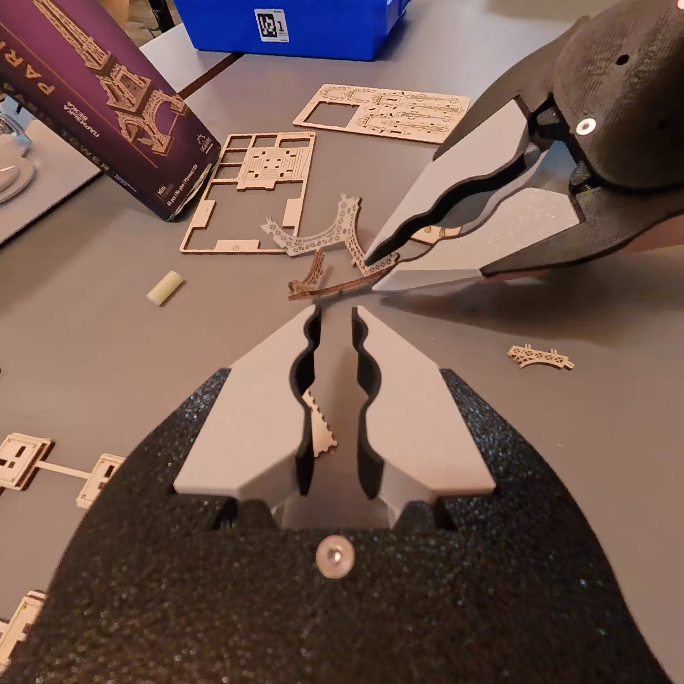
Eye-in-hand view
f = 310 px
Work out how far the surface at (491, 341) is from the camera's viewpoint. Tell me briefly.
Along the camera's viewing axis, the surface at (491, 341) is 0.188 m out.
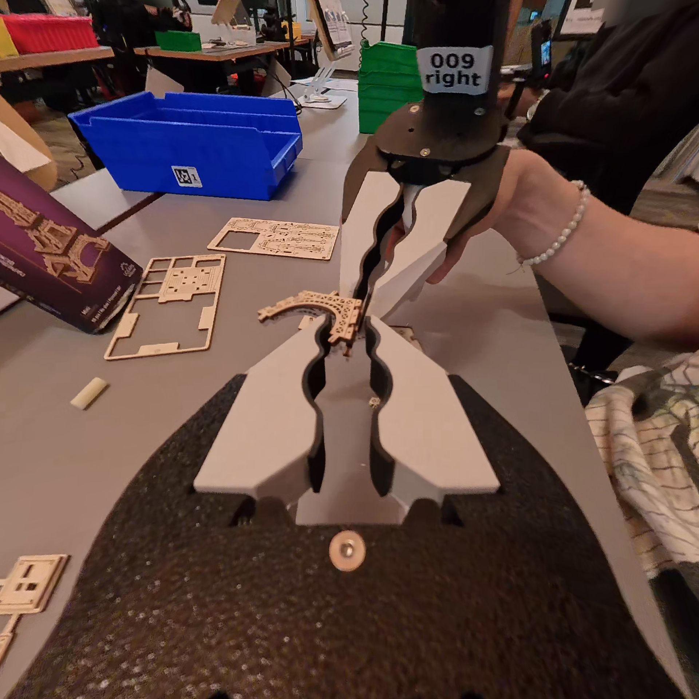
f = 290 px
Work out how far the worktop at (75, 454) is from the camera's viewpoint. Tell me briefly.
Along the camera's viewing axis, the worktop at (75, 454) is 0.210 m out.
